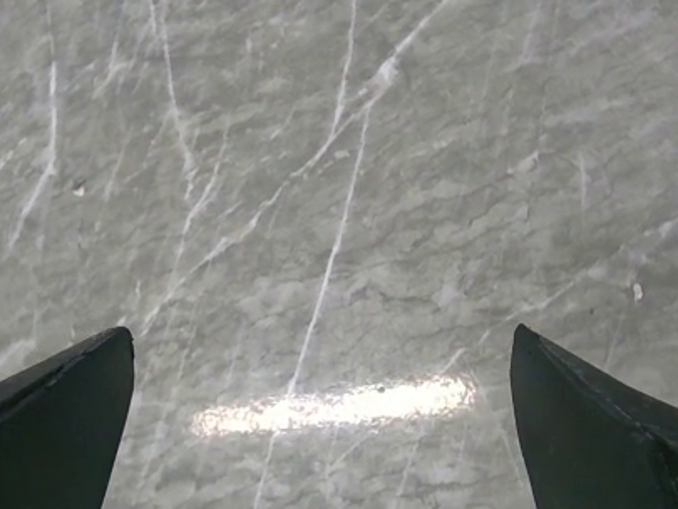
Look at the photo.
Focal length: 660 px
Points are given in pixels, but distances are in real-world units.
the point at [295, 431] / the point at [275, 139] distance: 17.4 centimetres
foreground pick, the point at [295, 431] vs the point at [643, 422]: the point at [643, 422]
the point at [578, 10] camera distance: 34.5 centimetres
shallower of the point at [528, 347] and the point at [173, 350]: the point at [528, 347]
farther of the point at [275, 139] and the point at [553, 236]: the point at [275, 139]
